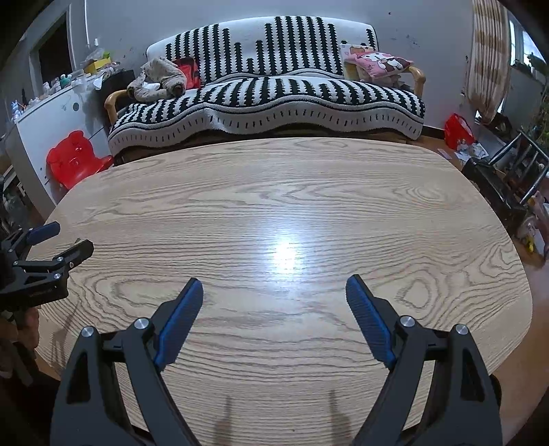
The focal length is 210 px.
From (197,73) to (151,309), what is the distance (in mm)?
1357

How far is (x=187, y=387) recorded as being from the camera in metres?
0.146

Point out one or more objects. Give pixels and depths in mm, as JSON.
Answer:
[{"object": "table", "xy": [292, 178], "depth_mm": 350}]

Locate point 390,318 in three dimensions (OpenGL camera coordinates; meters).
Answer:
(0.049, -0.040, -0.074)

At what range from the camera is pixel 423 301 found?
18.8 centimetres

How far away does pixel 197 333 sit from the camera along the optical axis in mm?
186

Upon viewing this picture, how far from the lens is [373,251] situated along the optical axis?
0.792ft

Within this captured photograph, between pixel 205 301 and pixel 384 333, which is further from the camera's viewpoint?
pixel 205 301

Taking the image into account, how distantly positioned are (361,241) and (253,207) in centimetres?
15.8

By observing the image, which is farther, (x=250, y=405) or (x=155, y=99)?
(x=155, y=99)

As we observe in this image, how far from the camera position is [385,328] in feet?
0.228

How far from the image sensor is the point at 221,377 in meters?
0.155

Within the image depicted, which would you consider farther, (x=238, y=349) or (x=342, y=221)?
(x=342, y=221)

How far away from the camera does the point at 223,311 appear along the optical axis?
0.204m

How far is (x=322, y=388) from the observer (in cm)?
14.4

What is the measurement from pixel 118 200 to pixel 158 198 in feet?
0.384

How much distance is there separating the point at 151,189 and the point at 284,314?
0.346 meters

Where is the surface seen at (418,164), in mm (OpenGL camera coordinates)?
(317, 135, -378)
